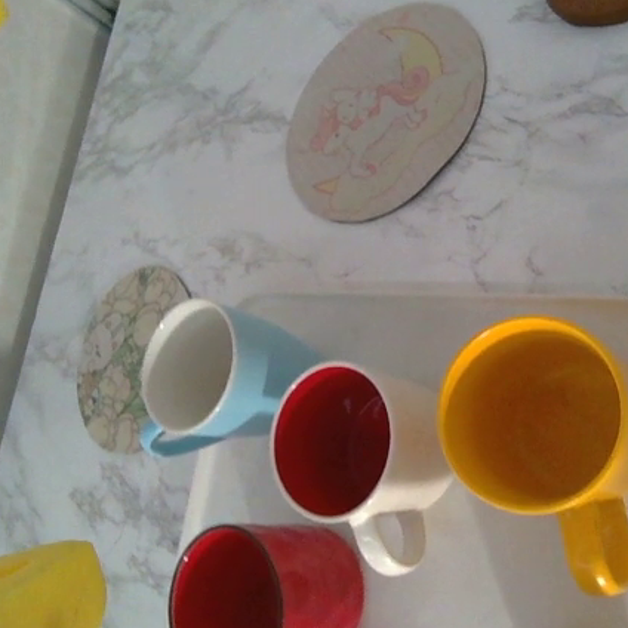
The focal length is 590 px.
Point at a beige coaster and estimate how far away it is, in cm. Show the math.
Position in the image: (388, 107)
Edge pixels: (300, 196), (470, 26)
Apparent size = √((470 - 300)² + (196 - 26)²) = 240 px
Actual size ≈ 17.9 cm
Distance = focal length × actual size / apparent size = 590 × 17.9 / 240 = 44.0 cm
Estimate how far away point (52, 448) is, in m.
0.599
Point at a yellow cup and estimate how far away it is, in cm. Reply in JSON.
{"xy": [550, 424], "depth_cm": 32.1}
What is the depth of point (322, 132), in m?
0.477
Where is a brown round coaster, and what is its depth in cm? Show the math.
Position in the image: (131, 310)
Edge pixels: (96, 441), (152, 267)
Apparent size = √((152 - 96)² + (441 - 267)²) = 183 px
Actual size ≈ 17.8 cm
Distance = focal length × actual size / apparent size = 590 × 17.8 / 183 = 57.4 cm
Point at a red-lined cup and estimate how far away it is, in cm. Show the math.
Position in the image: (236, 572)
Edge pixels: (169, 612), (360, 612)
Apparent size = 360 - 169 = 191 px
Actual size ≈ 11.2 cm
Distance = focal length × actual size / apparent size = 590 × 11.2 / 191 = 34.6 cm
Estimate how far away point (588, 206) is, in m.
0.345
